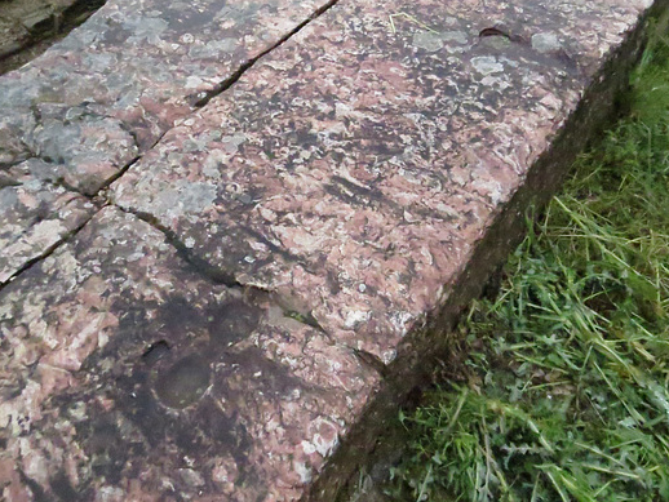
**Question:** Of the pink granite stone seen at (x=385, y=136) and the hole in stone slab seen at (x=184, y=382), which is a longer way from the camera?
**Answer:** pink granite stone

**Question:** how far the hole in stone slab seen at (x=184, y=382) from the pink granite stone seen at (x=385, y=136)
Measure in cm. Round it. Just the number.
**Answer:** 56

